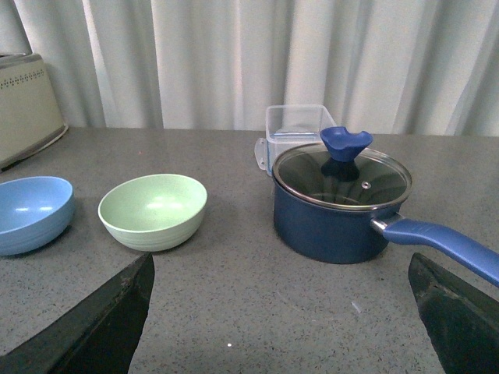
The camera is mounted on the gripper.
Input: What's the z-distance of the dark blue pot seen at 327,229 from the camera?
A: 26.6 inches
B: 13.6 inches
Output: B
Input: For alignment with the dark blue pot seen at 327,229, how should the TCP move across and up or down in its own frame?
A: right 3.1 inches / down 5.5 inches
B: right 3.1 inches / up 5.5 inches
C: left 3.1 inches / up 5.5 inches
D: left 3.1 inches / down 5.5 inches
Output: A
